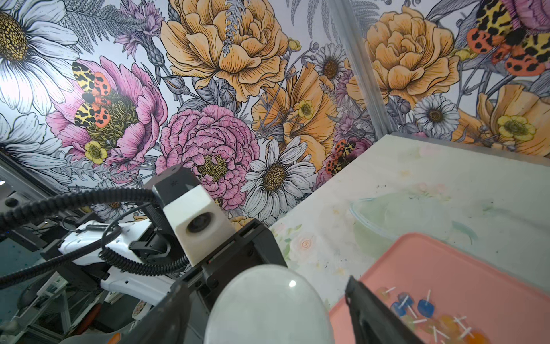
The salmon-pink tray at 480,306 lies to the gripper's right.
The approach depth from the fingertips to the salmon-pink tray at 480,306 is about 4.8 inches.
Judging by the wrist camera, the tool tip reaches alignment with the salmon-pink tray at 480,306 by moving down.
